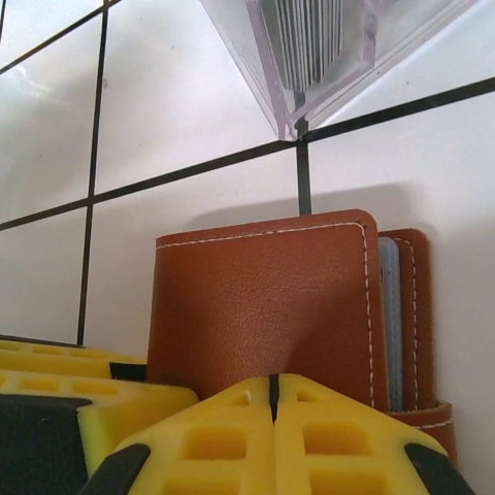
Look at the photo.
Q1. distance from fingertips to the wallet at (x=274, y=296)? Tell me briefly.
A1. 1.0 inches.

